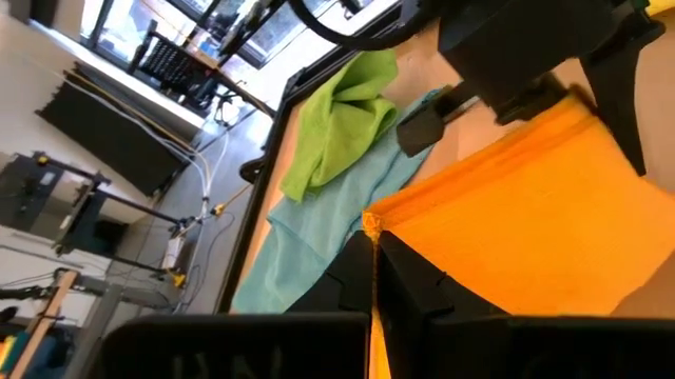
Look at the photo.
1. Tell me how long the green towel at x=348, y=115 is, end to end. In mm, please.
232
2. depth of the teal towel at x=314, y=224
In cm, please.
46.5
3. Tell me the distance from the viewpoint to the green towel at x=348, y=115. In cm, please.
45.4
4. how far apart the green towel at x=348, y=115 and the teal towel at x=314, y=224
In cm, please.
15.4
